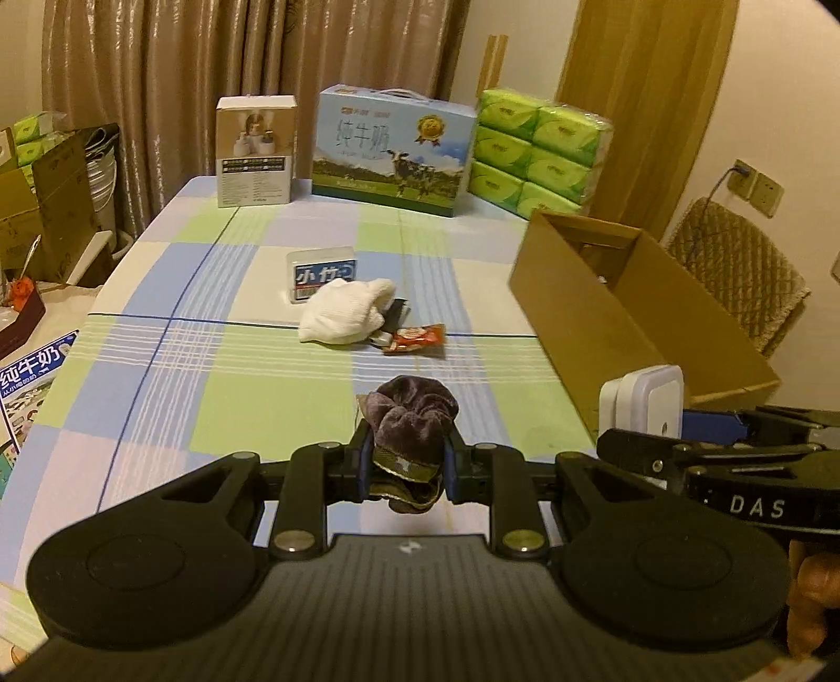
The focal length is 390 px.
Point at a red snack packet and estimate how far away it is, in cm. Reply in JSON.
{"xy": [417, 339], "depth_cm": 42.4}
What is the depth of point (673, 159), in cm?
81.8
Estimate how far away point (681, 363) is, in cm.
46.6
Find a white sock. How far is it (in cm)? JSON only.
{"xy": [345, 312], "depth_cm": 40.3}
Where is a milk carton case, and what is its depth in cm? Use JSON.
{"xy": [391, 151], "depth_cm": 64.1}
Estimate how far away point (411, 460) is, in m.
0.134
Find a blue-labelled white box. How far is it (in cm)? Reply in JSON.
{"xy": [324, 273], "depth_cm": 45.0}
